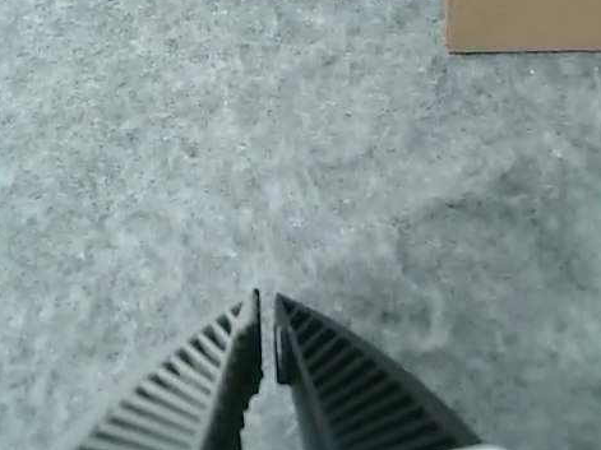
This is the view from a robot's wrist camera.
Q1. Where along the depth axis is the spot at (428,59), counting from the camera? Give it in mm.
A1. 206 millimeters

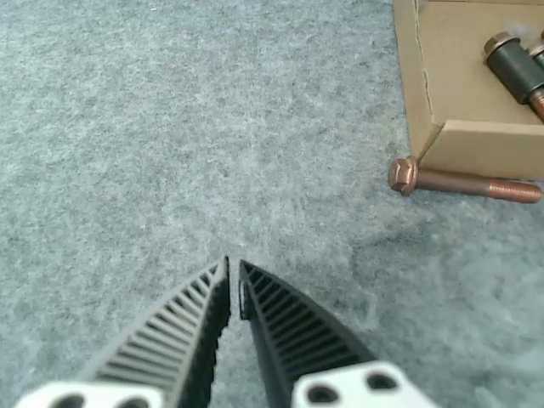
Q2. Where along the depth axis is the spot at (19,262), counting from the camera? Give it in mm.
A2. 192 millimeters

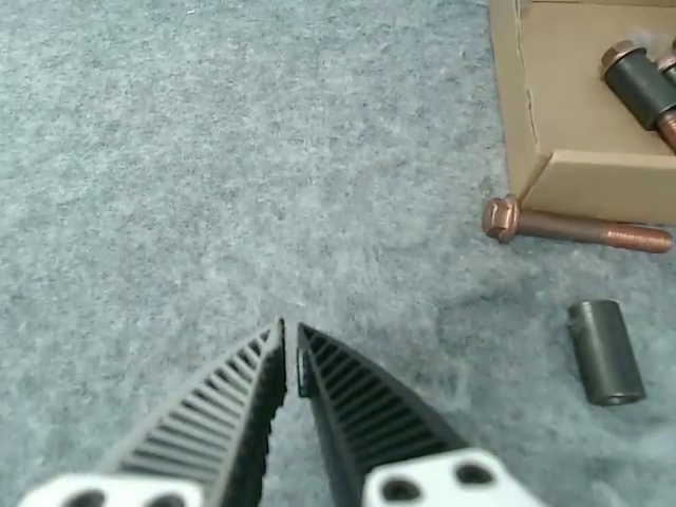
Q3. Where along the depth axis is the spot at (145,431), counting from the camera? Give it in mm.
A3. 83 millimeters

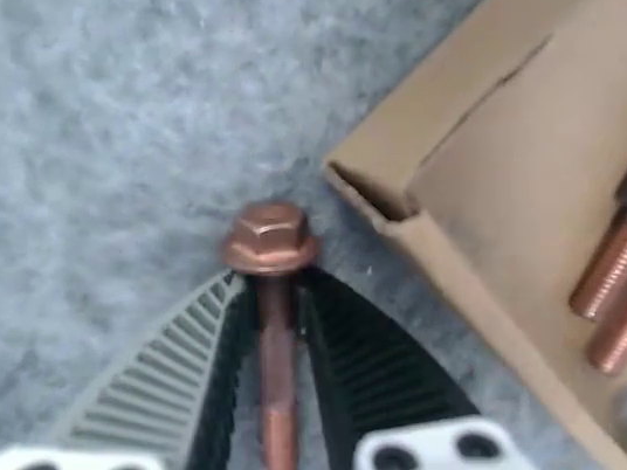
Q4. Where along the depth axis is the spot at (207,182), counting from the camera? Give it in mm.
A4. 111 millimeters

